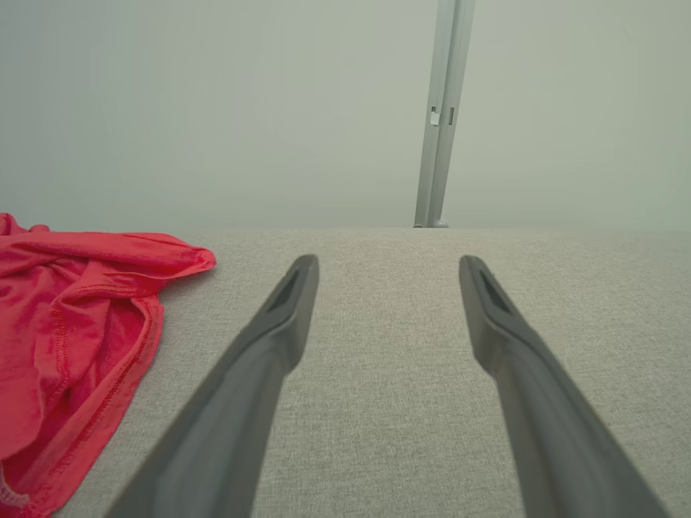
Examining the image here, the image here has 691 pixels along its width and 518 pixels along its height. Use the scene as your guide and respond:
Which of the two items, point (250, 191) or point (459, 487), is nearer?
point (459, 487)

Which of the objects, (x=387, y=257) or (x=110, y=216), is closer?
(x=387, y=257)

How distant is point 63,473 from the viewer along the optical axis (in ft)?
0.663

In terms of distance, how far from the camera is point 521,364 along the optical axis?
7.1 cm

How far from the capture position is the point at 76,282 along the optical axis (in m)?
0.279

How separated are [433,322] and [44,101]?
79.6cm

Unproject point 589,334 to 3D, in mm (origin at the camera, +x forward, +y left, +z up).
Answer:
(292, -215, -68)

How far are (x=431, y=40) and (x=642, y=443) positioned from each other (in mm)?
687

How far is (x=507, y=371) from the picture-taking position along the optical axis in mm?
74

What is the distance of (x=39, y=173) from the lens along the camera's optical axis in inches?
28.34

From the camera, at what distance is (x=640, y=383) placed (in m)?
0.248

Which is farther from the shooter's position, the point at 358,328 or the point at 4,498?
the point at 358,328

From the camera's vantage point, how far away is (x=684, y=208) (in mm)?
834

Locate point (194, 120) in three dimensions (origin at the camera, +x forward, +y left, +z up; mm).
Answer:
(687, 286, 264)

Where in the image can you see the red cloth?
(39,337)

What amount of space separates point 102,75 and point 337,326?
2.190 ft

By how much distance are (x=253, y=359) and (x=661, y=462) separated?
0.906 ft

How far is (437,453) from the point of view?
212mm
